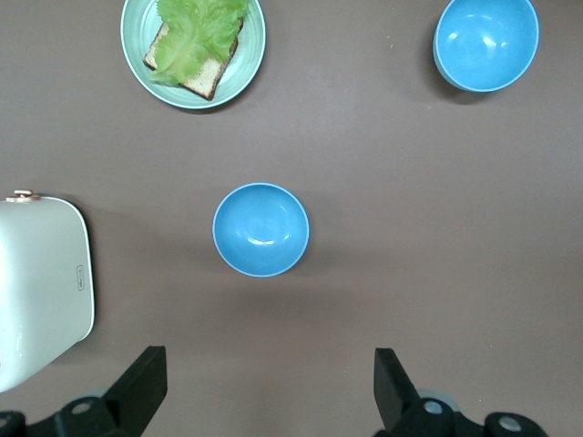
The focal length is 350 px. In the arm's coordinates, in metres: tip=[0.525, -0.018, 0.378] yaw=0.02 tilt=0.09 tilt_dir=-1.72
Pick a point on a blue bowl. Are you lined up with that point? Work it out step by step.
Blue bowl: pixel (260, 223)
Going straight down, the gripper lands at: (290, 221)
Gap right in the image ≈ -0.047 m
Gap up in the image ≈ -0.004 m
Image right, in the arm's axes = (cos(yaw), sin(yaw)) = (cos(0.02), sin(0.02)) = (1.000, 0.020)
Image up, in the arm's axes = (-sin(yaw), cos(yaw)) = (-0.020, 1.000)
Move = gap right × image right + gap up × image up = -0.047 × (1.000, 0.020) + (-0.004) × (-0.020, 1.000) = (-0.047, -0.005) m
Target = tip + move = (0.525, -0.018) + (-0.047, -0.005) = (0.478, -0.023) m
Length of the move = √((-0.047)² + (-0.005)²) = 0.047 m
Lined up (within 0.02 m)? 0.047 ≥ 0.02, so no
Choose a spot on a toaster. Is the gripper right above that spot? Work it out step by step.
Toaster: pixel (47, 305)
Going straight down, the gripper lands at: (290, 221)
Gap right in the image ≈ -0.310 m
Gap up in the image ≈ -0.085 m
Image right, in the arm's axes = (cos(yaw), sin(yaw)) = (cos(0.02), sin(0.02)) = (1.000, 0.020)
Image up, in the arm's axes = (-sin(yaw), cos(yaw)) = (-0.020, 1.000)
Move = gap right × image right + gap up × image up = -0.310 × (1.000, 0.020) + (-0.085) × (-0.020, 1.000) = (-0.308, -0.091) m
Target = tip + move = (0.525, -0.018) + (-0.308, -0.091) = (0.217, -0.109) m
Length of the move = √((-0.308)² + (-0.091)²) = 0.321 m
Lined up (within 0.02 m)? 0.321 ≥ 0.02, so no
